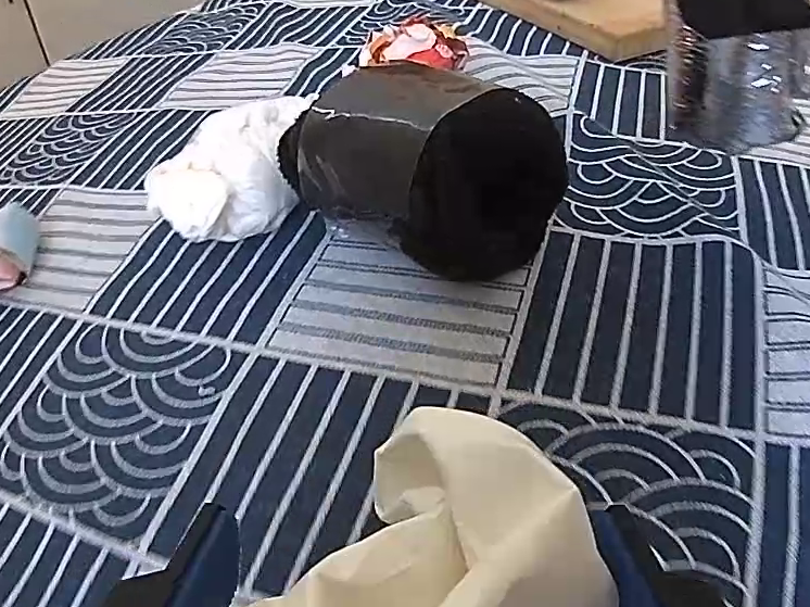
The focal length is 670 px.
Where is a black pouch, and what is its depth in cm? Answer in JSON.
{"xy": [457, 163], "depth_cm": 17.8}
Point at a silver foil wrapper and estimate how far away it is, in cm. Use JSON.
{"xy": [729, 90], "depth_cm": 15.4}
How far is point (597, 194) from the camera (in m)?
0.240
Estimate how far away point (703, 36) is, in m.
0.138
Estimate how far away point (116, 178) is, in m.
0.286
